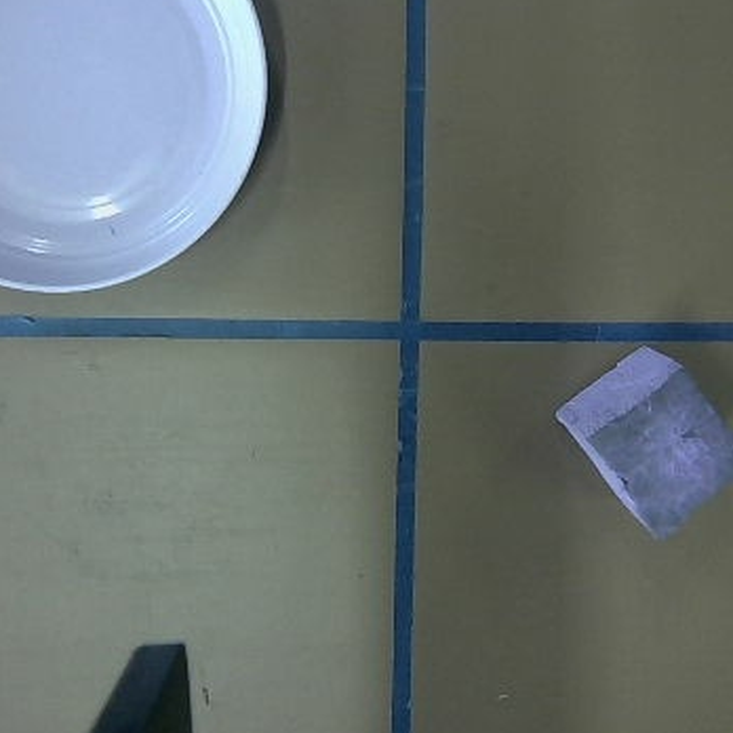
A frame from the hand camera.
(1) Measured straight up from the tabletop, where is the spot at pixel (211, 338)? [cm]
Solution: approx. 0.0 cm
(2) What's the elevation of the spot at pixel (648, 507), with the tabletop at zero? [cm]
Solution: approx. 5.9 cm
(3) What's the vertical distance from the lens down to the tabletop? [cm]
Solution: approx. 49.1 cm
